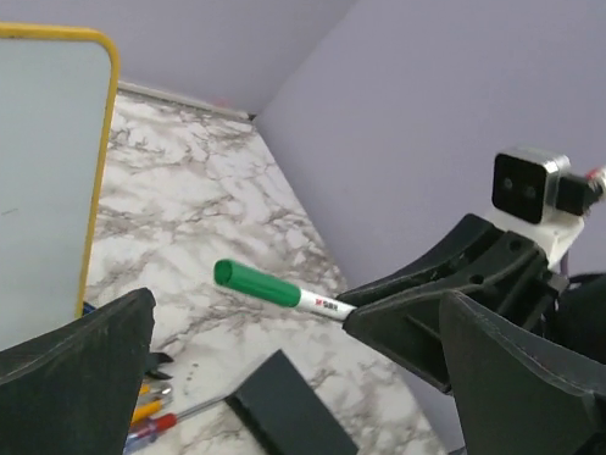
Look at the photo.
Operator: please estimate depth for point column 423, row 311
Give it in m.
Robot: 0.254 meters.
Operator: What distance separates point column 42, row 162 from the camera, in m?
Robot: 0.289 meters.
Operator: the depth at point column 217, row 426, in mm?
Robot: 497 millimeters.
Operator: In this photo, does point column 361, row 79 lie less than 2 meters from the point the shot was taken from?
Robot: Yes.
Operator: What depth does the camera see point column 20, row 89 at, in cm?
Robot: 25.2 centimeters.
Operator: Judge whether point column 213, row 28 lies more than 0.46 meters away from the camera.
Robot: Yes.
